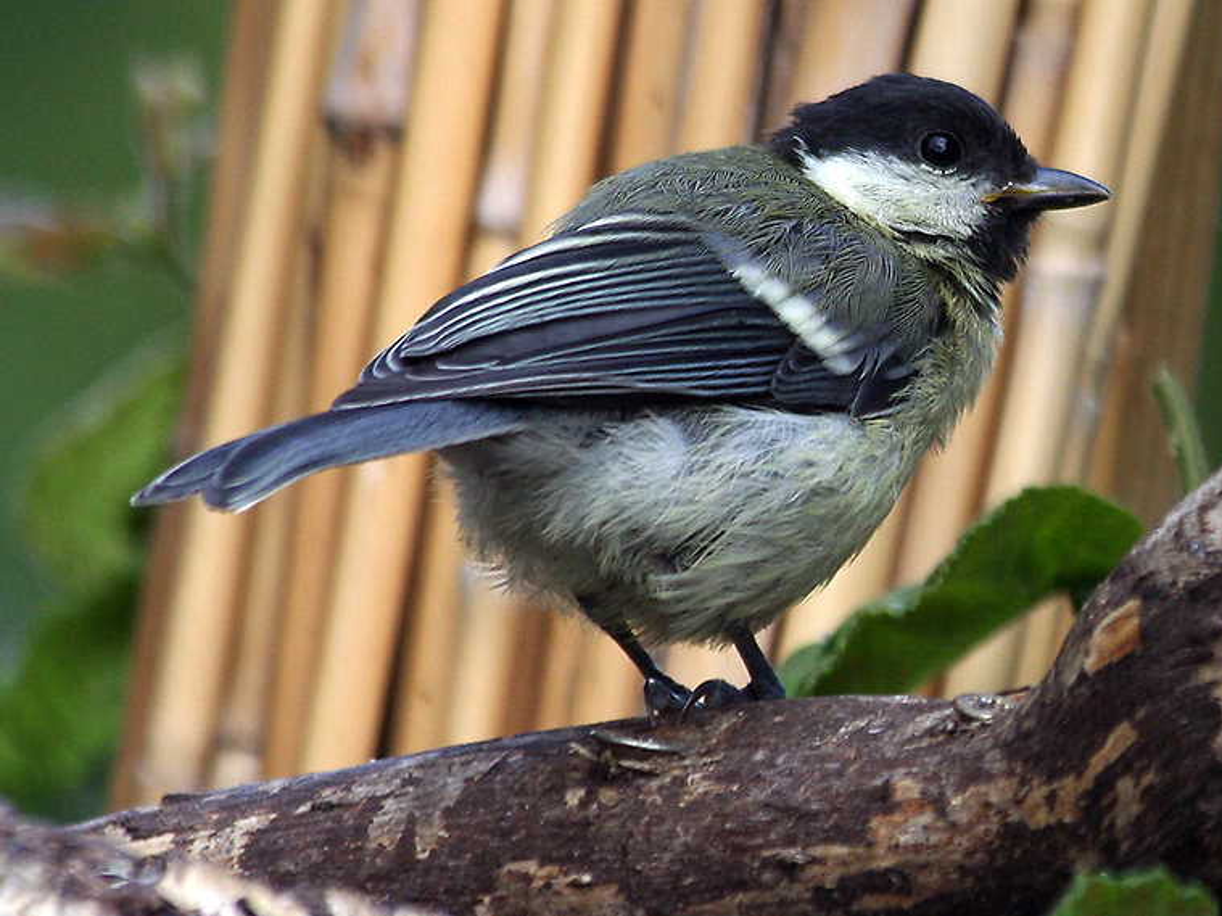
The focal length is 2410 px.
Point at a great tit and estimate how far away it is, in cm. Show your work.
Location: (705, 372)
Edges: (134, 501), (1084, 179)
Apparent span = √((1084 − 134)² + (501 − 179)²) = 1003 px
Physical span ≈ 12.0 cm
Depth = focal length × physical span / apparent span = 2410 × 12.0 / 1003 = 28.8 cm
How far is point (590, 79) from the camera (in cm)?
32.4
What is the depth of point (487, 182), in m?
0.329
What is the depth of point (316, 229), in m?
0.337
